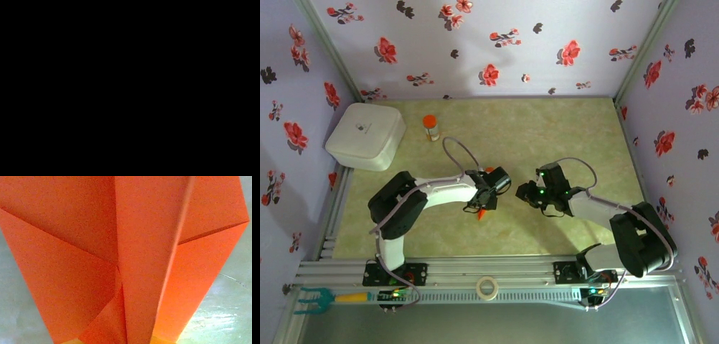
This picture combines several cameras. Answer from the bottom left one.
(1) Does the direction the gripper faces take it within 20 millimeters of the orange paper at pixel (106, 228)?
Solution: no
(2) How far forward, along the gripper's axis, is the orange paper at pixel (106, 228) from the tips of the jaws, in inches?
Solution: 0.2
